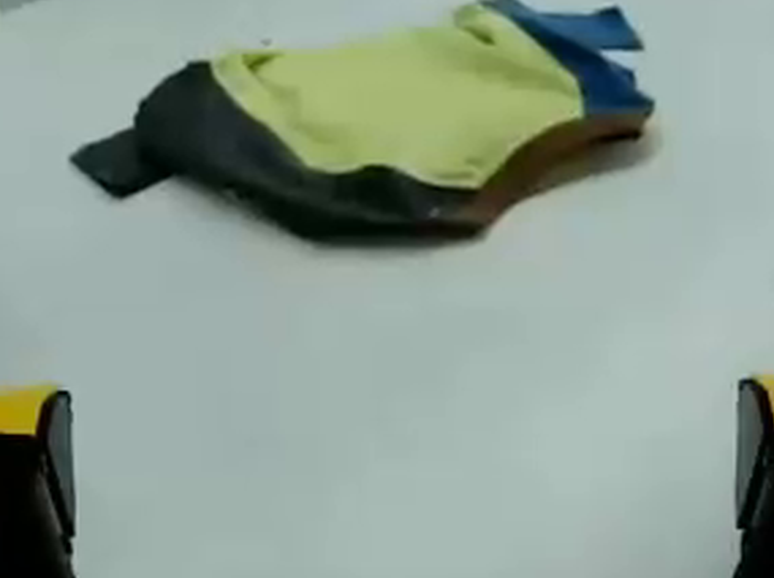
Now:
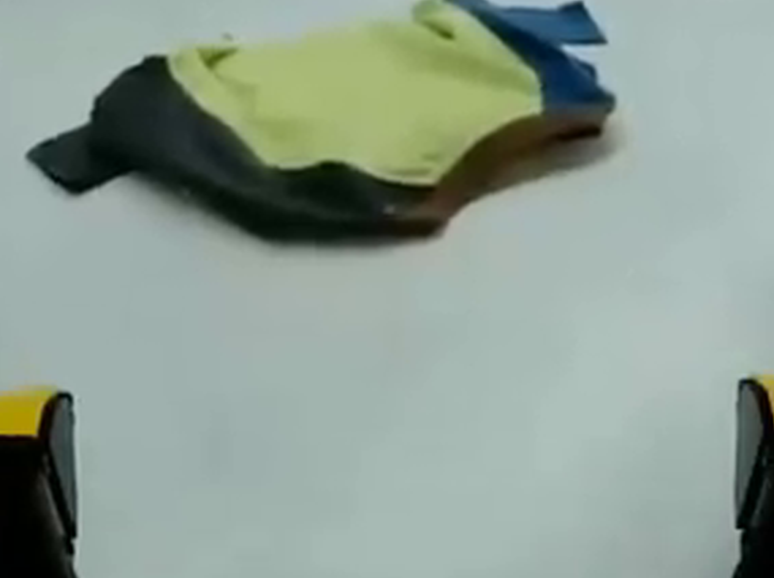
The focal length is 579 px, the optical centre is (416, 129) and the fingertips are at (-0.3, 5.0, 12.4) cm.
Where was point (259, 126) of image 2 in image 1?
[303, 130]
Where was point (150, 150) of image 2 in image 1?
[194, 154]
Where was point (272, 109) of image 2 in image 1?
[316, 113]
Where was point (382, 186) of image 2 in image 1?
[426, 189]
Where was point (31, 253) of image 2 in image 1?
[69, 257]
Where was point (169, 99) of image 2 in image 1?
[213, 103]
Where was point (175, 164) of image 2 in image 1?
[218, 167]
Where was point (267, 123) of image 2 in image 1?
[311, 127]
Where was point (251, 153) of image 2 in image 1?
[295, 156]
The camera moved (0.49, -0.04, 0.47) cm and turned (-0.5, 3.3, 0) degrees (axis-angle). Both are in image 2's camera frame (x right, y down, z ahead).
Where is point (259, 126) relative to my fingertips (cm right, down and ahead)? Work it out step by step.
Same point in image 1: (303, 130)
Lens distortion: small
With the camera's turn undone = (303, 130) rotated by (0.5, -3.3, 0) degrees = (268, 125)
Disparity in x = 268 - 259 = 9 px, too small to triangulate
Estimated depth ≈ 34.7 cm
Right of the camera ≈ -9.7 cm
Down from the camera ≈ -0.2 cm
Offset = (right, down, depth) - fingertips = (-9.7, -0.2, 34.7) - (-0.3, 5.0, 12.4) = (-9.4, -5.2, 22.3) cm
Would the fingertips close on that exact spot? no
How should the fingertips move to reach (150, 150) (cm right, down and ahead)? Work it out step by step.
Same point in image 1: (194, 154)
Lens distortion: too large to triangulate
Estimated depth ≈ 30.3 cm
Right of the camera ≈ -15.1 cm
Down from the camera ≈ 1.2 cm
Offset = (right, down, depth) - fingertips = (-15.1, 1.2, 30.3) - (-0.3, 5.0, 12.4) = (-14.8, -3.8, 17.9) cm
Would the fingertips close on that exact spot? no
